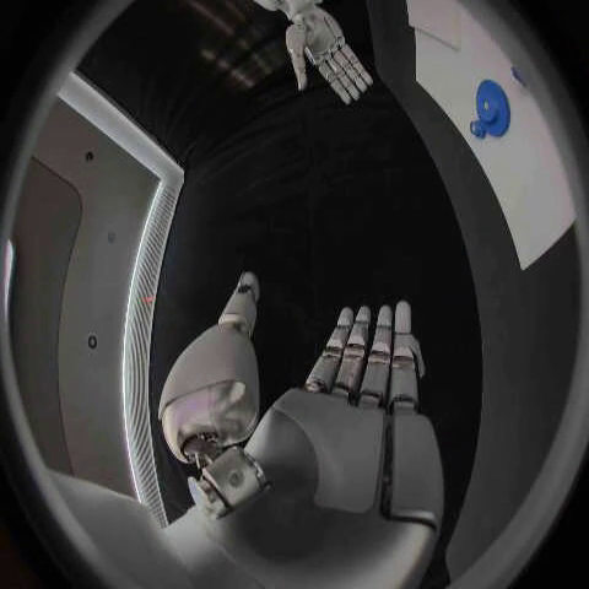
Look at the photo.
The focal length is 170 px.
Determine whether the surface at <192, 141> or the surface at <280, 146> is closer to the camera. Checking the surface at <192, 141> against the surface at <280, 146>, the one with less depth is the surface at <280, 146>.
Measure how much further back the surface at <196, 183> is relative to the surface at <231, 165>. The surface at <196, 183> is more remote from the camera than the surface at <231, 165> by 0.24 metres.
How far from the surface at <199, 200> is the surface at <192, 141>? Straight-line distance, the surface at <192, 141> to the surface at <199, 200>: 0.76 metres.
